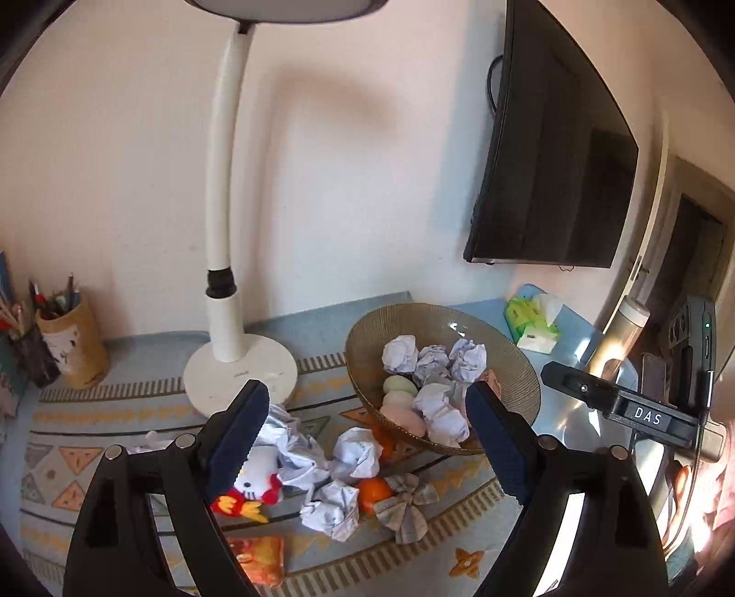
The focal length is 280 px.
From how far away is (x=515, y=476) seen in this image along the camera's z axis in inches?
2.49

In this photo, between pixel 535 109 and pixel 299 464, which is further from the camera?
pixel 535 109

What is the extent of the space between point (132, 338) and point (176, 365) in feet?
0.342

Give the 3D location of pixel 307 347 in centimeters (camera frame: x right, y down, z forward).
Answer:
(-8.9, 6.4, 43.1)

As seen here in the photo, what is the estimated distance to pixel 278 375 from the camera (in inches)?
13.85

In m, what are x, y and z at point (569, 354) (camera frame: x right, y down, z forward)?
(0.480, 0.114, 0.527)

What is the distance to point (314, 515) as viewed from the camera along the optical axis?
190 mm

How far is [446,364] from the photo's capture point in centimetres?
37.0

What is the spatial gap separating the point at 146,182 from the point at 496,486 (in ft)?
1.875

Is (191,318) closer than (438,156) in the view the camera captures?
Yes

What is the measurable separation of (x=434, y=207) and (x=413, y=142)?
0.128 m

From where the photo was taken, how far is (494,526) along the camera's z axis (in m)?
0.212

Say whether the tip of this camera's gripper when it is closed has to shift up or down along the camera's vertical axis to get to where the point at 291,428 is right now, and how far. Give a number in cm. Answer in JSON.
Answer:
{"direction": "down", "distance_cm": 8.6}

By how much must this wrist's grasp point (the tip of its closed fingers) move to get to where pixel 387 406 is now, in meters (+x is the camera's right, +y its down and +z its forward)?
(0.025, 0.072, 0.158)

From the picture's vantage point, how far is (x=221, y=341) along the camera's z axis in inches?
13.10

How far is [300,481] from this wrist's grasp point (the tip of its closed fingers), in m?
0.155

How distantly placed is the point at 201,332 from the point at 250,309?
3.56 inches

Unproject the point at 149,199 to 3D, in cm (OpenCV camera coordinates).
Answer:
(-27.6, -13.8, 26.6)

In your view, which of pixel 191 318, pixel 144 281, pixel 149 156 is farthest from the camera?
pixel 191 318

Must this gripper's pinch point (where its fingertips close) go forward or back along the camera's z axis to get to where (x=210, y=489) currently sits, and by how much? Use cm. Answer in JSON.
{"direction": "back", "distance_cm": 7.3}

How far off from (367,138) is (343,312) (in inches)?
11.44

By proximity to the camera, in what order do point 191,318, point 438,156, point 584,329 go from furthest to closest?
point 584,329, point 438,156, point 191,318

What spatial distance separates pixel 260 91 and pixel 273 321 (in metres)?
0.349

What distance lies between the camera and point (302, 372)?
0.385 m

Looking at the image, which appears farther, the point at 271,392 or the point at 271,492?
the point at 271,392

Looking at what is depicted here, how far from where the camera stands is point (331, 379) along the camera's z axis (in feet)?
1.264

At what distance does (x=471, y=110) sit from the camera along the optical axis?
386 mm
